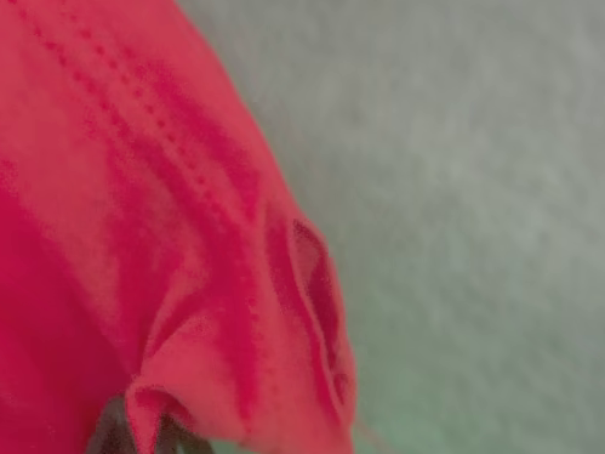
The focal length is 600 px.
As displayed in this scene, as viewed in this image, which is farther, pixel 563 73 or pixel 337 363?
pixel 563 73

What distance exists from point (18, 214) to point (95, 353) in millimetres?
28

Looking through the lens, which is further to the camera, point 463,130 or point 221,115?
point 463,130

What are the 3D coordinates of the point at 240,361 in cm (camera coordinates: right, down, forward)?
(-0.9, 2.1, 9.4)

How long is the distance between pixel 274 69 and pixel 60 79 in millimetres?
40

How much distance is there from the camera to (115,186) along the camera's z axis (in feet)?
0.335

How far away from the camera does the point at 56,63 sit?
0.332ft

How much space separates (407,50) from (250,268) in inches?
2.14

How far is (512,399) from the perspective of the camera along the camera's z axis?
123mm

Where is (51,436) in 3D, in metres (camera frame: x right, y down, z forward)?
(-0.040, 0.034, 0.090)

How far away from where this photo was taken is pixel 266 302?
0.323ft

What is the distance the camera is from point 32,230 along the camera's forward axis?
0.098 m

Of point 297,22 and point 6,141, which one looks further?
point 297,22

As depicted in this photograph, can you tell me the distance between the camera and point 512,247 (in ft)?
0.415

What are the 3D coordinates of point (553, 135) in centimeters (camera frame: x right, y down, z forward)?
(4.6, -1.6, 13.2)

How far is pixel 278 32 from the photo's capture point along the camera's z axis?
11.9 cm

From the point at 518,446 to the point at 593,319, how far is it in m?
0.028

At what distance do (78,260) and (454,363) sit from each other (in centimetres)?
7.2

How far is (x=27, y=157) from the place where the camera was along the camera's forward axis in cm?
9.9

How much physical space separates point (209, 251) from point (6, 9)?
56mm

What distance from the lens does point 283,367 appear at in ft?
0.317
